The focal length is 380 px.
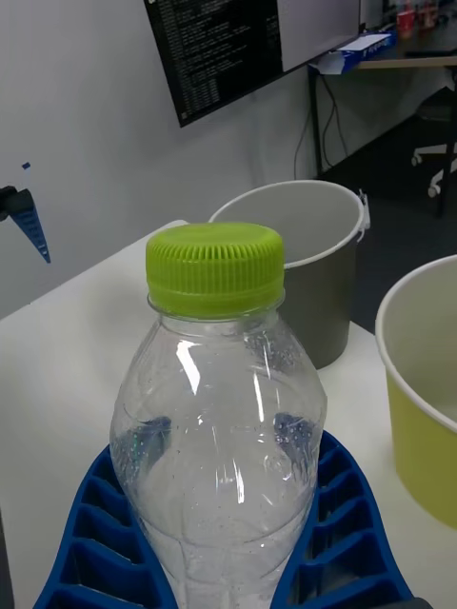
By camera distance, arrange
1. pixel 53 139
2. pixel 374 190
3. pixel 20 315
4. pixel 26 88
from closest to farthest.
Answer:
1. pixel 20 315
2. pixel 26 88
3. pixel 53 139
4. pixel 374 190

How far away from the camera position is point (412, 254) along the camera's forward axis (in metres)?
1.797

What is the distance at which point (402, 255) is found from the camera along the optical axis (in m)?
1.813

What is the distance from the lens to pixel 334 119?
95.86 inches

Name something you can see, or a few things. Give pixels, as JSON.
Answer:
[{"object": "bottle", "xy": [213, 399]}]

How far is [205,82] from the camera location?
1.478 metres

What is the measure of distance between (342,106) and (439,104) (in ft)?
1.997

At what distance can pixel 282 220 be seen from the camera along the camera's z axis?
0.590m

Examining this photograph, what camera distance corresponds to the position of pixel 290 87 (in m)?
2.130

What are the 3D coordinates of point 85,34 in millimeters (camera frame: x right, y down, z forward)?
(-553, -1085, 1467)

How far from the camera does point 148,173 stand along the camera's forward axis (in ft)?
6.132

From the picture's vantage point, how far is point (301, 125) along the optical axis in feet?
7.548

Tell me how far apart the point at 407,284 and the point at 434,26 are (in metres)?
2.300

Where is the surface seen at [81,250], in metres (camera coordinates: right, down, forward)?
(-0.704, -0.281, 1.837)

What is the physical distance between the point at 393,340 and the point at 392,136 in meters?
2.999

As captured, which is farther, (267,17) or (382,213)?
(382,213)

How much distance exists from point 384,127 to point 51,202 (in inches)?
95.15

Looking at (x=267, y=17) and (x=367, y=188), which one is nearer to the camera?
(x=267, y=17)
